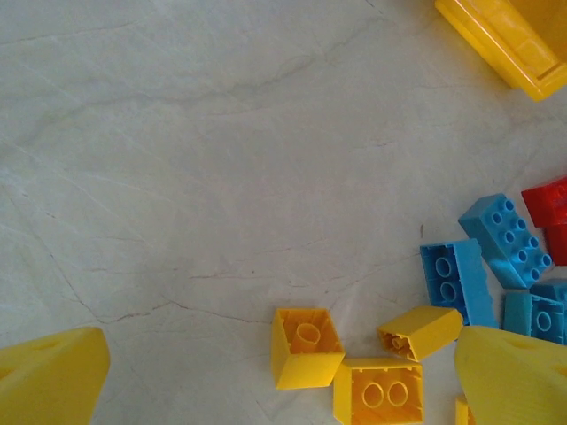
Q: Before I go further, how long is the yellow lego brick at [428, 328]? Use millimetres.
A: Approx. 48 millimetres
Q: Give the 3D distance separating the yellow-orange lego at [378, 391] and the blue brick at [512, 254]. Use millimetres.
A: Approx. 137 millimetres
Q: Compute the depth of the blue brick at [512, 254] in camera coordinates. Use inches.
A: Approx. 9.4 inches
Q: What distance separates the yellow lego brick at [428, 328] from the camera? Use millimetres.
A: Approx. 197 millimetres
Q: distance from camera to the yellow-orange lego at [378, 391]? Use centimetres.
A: Approx. 19.2 centimetres
